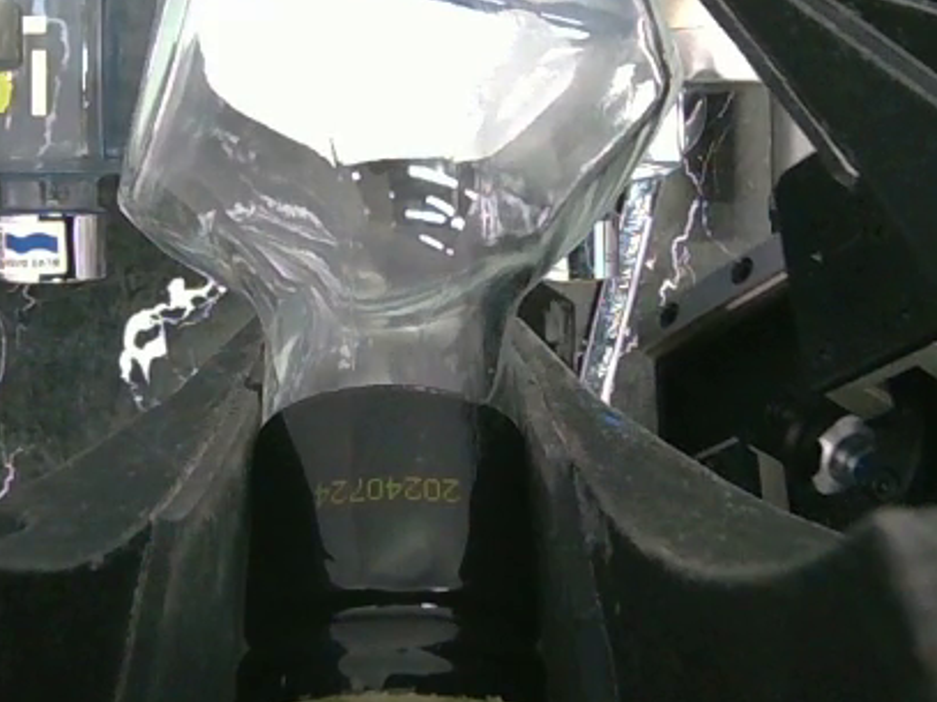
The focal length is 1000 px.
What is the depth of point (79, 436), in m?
0.364
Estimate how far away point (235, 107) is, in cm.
11.8
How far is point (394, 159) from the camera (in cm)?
11.9
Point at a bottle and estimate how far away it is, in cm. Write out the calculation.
Pixel: (410, 79)
Endpoints: (130, 158), (581, 238)
Size in the image = √((581 − 130)² + (238 − 158)²) = 458 px
True size ≈ 5.8 cm
Distance from the camera = focal length × true size / size in the image = 1000 × 5.8 / 458 = 12.7 cm
